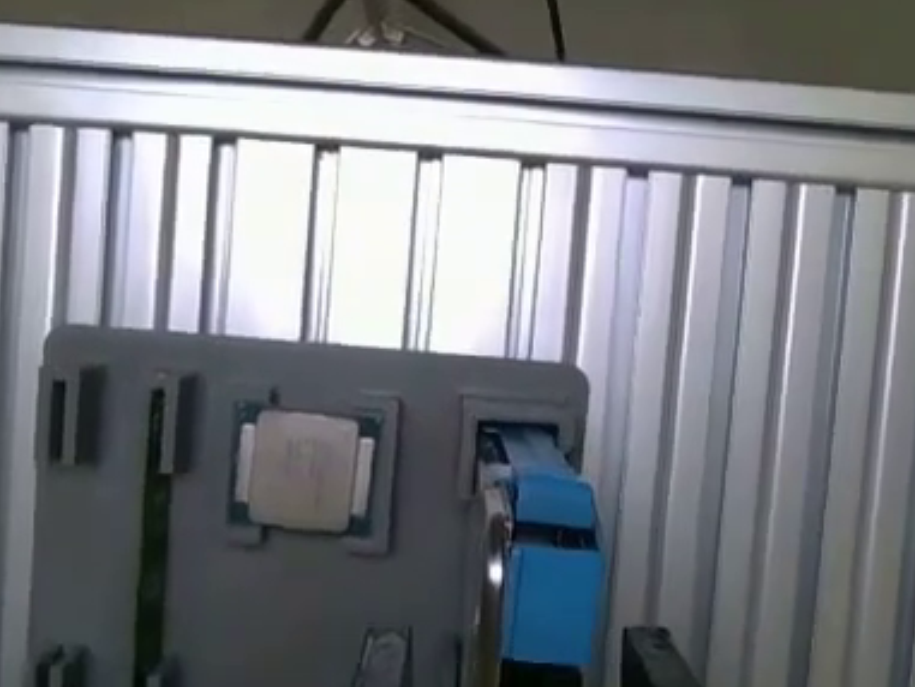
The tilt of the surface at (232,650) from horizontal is 2 degrees.
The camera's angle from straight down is 2 degrees.
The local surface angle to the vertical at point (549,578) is 88 degrees.
